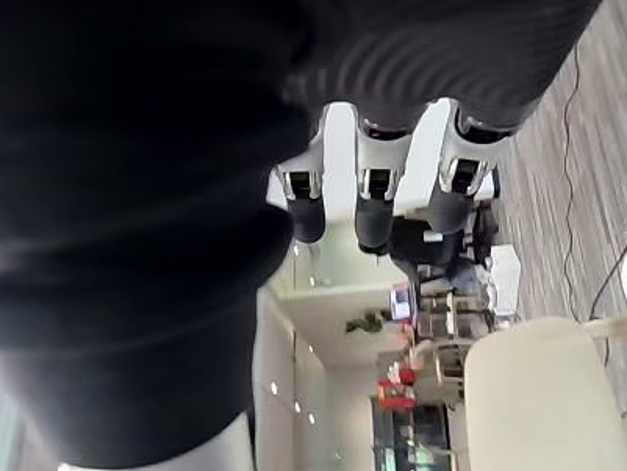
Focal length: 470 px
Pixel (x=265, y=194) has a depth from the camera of 6 cm.
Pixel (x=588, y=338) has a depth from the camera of 54 cm.
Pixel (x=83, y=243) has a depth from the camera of 5 cm.
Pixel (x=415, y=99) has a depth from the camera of 8 cm.
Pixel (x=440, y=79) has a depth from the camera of 8 cm.
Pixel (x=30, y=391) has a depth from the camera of 6 cm.
